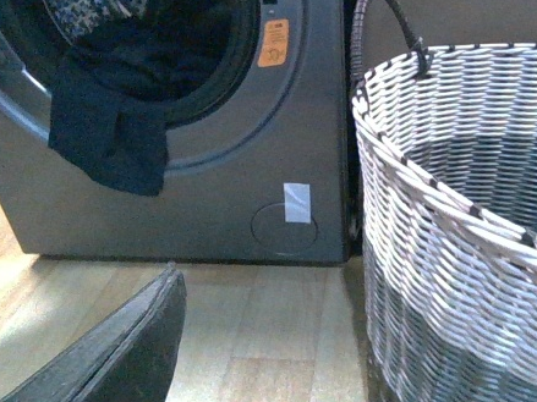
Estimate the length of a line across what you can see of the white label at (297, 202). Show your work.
Actual size ≈ 5.6 cm
Endpoints: (297, 183), (297, 222)
Size in the image = 222 - 183 = 39 px
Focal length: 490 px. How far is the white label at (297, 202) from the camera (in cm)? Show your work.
Distance from the camera = focal length · actual size / size in the image = 490 · 5.6 / 39 = 70.4 cm
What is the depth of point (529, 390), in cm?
32.8
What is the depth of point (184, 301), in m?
0.099
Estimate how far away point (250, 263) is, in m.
0.727
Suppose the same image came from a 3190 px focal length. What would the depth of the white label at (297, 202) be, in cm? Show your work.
Distance from the camera = focal length · actual size / size in the image = 3190 · 5.6 / 39 = 458.1 cm
